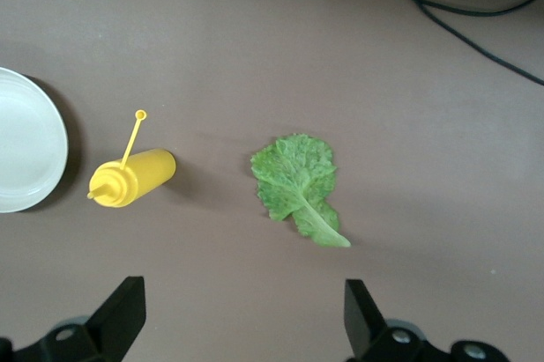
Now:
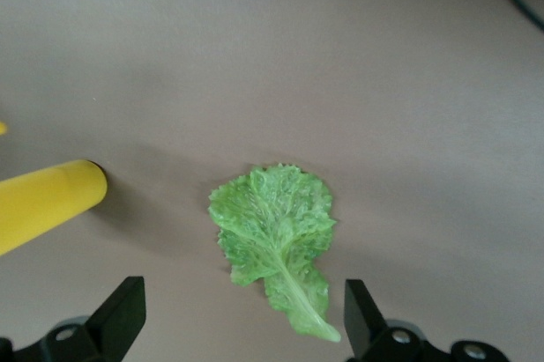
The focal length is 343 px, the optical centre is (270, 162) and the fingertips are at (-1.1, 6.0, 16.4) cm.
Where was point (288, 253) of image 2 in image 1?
[307, 193]
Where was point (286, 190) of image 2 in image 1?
[301, 150]
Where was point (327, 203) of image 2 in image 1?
[329, 154]
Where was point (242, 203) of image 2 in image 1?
[272, 164]
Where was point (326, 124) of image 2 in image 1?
[321, 104]
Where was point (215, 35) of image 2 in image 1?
[242, 54]
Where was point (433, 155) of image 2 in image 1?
[393, 116]
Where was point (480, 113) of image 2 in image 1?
[419, 85]
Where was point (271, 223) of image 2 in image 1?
[293, 173]
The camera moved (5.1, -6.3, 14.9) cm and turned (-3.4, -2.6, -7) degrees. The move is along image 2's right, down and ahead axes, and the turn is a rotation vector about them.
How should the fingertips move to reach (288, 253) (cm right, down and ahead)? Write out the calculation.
In image 1: (307, 193)
Lens distortion: small
Without the rotation = (307, 193) rotated by (3.4, 2.6, 7) degrees = (320, 178)
Shift in y = 178 − 253 = -75 px
Pixels from centre = 178 − 162 = 16 px
Depth = (focal length × move down − pixels from centre × move ahead) ÷ shift = (343 × (-6.3) − 16 × 14.9) ÷ (-75) = (-2160.9 − 238.4) ÷ (-75) = -2399.3 ÷ (-75) = 32.0 cm
Right of the camera = (x − centre x) × depth ÷ focal length = (288 − 270) × 32.0 ÷ 343 = 1.7 cm
Down from the camera = (y − centre y) × depth ÷ focal length = (253 − 162) × 32.0 ÷ 343 = 8.5 cm
Offset = (right, down, depth) − fingertips = (1.7, 8.5, 32.0) − (-1.1, 6.0, 16.4) = (2.8, 2.5, 15.6) cm
Is that point where the fingertips would close? no
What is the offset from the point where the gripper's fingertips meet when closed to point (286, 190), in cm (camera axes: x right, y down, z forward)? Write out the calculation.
In image 1: (301, 150)
Lens distortion: small
Without the rotation = (301, 150) rotated by (3.4, 2.6, 7) degrees = (319, 134)
Shift in y = 134 − 190 = -56 px
Pixels from centre = 134 − 162 = -28 px
Depth = (focal length × move down − pixels from centre × move ahead) ÷ shift = (343 × (-6.3) − (-28) × 14.9) ÷ (-56) = (-2160.9 − (-417.2)) ÷ (-56) = -1743.7 ÷ (-56) = 31.1 cm
Right of the camera = (x − centre x) × depth ÷ focal length = (286 − 270) × 31.1 ÷ 343 = 1.5 cm
Down from the camera = (y − centre y) × depth ÷ focal length = (190 − 162) × 31.1 ÷ 343 = 2.5 cm
Offset = (right, down, depth) − fingertips = (1.5, 2.5, 31.1) − (-1.1, 6.0, 16.4) = (2.6, -3.5, 14.7) cm
Is that point where the fingertips would close? no
